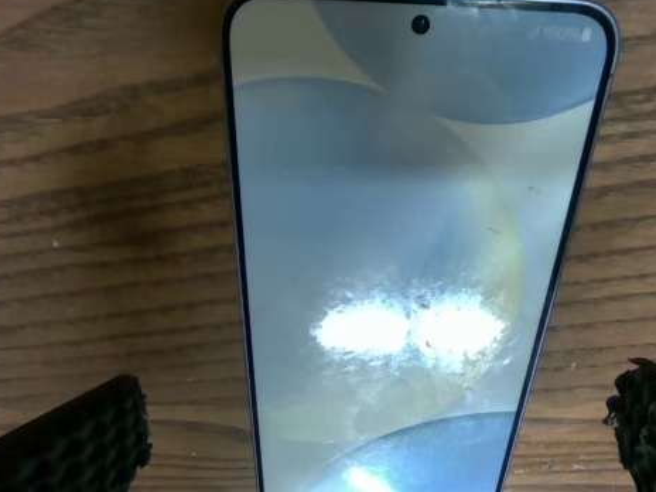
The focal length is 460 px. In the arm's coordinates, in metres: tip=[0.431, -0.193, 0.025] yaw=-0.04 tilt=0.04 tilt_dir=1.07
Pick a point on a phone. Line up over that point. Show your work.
Phone: pixel (416, 98)
Spot straight below the gripper: (363, 336)
Gap right in the picture ≈ 0.010 m
Gap up in the picture ≈ 0.058 m
Picture right, in the arm's axes = (cos(yaw), sin(yaw)) = (cos(-0.04), sin(-0.04)) = (0.999, -0.040)
Picture up, in the arm's axes = (-sin(yaw), cos(yaw)) = (0.040, 0.999)
Move = gap right × picture right + gap up × picture up = 0.010 × (0.999, -0.040) + 0.058 × (0.040, 0.999) = (0.012, 0.058) m
Goal = tip + move = (0.431, -0.193) + (0.012, 0.058) = (0.443, -0.135) m
Distance to move = √(0.012² + 0.058²) = 0.059 m
Already lined up (within 0.02 m)? 0.059 ≥ 0.02, so no
